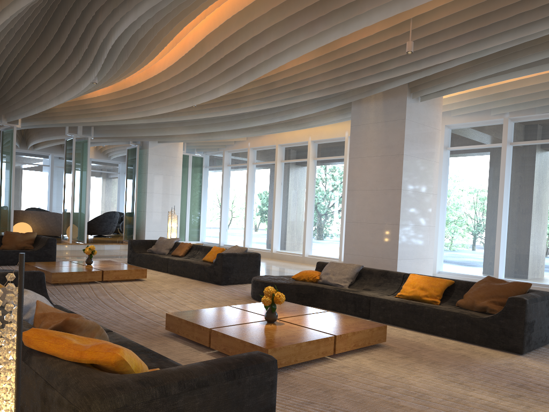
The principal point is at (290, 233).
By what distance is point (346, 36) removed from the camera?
7185mm

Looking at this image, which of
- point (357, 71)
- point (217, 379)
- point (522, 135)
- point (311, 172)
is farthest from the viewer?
point (311, 172)

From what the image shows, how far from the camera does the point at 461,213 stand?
10.4 metres

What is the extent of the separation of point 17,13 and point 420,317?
239 inches

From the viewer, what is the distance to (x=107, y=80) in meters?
9.43

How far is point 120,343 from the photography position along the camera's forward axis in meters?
3.34

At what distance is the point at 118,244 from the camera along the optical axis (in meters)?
15.1

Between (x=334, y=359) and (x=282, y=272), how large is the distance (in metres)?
6.89

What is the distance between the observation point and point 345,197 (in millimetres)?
12570

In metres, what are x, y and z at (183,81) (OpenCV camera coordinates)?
(-2.04, -2.89, 9.04)

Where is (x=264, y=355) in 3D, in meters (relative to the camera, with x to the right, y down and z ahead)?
(-0.13, 0.59, 2.32)

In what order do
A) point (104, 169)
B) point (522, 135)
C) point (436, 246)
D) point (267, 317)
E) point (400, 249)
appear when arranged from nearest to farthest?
point (267, 317) → point (400, 249) → point (522, 135) → point (436, 246) → point (104, 169)

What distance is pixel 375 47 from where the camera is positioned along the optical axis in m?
7.04

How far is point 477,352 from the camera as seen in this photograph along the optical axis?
476 centimetres

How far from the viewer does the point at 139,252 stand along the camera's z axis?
35.5ft

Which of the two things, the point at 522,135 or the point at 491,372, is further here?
the point at 522,135

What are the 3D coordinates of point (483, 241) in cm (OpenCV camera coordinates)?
(409, 17, 1008)

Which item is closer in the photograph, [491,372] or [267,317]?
[491,372]

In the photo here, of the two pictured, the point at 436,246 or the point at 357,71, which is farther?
the point at 436,246

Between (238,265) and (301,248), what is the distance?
5.57 metres

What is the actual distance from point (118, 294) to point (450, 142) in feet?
25.3

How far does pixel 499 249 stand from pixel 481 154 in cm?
208

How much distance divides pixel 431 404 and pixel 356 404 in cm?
53
